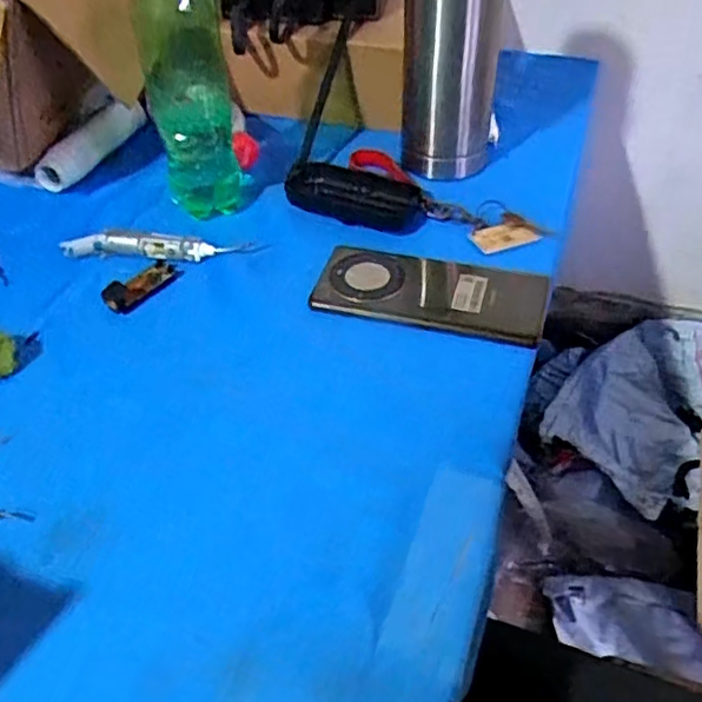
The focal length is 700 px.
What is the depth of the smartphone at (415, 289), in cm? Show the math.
Edges: (320, 273), (546, 314)
Actual size across the line of sight ≈ 16.6 cm
Size in pixels = √((546 − 320)² + (314 − 273)²) = 230 px
Depth = focal length × actual size / size in pixels = 700 × 16.6 / 230 = 50.5 cm
